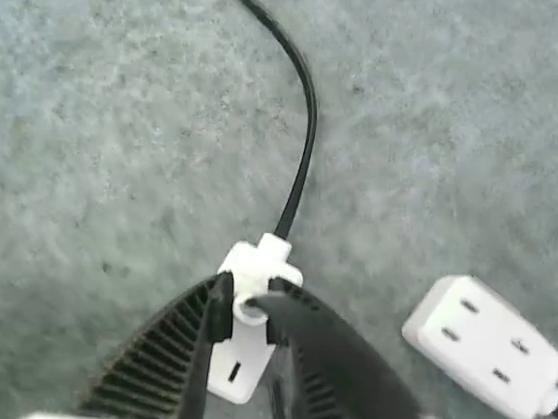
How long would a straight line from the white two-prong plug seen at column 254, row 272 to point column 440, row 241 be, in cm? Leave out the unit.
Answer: 8.1
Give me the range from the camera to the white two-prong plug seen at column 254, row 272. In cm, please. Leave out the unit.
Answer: 13.9
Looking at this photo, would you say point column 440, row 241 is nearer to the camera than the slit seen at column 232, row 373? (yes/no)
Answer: no
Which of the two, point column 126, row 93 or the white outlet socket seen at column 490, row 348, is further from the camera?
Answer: point column 126, row 93
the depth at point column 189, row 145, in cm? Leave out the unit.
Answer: 17.7
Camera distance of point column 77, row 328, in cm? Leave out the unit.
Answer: 16.0
